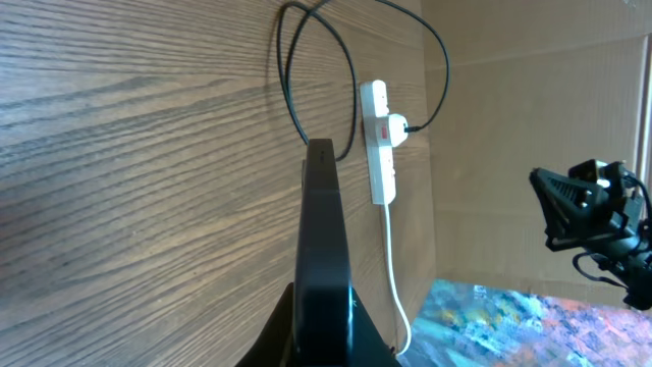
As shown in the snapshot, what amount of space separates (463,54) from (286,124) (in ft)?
2.108

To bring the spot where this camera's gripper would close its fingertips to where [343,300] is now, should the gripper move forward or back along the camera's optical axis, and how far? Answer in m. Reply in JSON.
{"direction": "back", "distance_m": 0.036}

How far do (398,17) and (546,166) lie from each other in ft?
1.609

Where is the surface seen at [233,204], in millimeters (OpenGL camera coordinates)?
(-87, -19, -310)

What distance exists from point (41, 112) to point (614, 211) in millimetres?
534

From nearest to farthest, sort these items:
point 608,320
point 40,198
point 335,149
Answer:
point 40,198
point 335,149
point 608,320

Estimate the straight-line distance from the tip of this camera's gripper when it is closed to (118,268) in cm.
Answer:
19.1

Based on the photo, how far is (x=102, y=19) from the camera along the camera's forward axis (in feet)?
0.699

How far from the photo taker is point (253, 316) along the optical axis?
0.332m

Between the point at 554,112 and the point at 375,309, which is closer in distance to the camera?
the point at 375,309

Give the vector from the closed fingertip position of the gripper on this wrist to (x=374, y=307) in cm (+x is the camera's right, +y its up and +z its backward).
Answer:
(8.5, -18.6, -49.4)

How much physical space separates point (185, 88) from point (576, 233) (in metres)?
0.458

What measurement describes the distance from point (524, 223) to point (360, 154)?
56.0 cm

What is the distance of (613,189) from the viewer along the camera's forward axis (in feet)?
1.371

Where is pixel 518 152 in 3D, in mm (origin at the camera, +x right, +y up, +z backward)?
(468, 78, -807)

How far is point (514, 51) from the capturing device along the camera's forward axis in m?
0.762

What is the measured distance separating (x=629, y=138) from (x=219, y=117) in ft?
2.746

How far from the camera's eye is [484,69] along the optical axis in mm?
803

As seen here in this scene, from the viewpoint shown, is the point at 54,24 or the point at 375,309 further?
the point at 375,309

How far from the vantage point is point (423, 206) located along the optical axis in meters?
0.858

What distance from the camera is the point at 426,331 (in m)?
1.061

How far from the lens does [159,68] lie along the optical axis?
0.810 ft

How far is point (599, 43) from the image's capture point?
2.238 ft

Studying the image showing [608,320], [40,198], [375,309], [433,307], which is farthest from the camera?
[433,307]

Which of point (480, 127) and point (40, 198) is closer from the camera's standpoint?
point (40, 198)

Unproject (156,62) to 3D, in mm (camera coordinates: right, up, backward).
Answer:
(-127, 90, -244)

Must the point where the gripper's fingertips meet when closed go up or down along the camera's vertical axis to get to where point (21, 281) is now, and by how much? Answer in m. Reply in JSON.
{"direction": "down", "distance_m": 0.020}
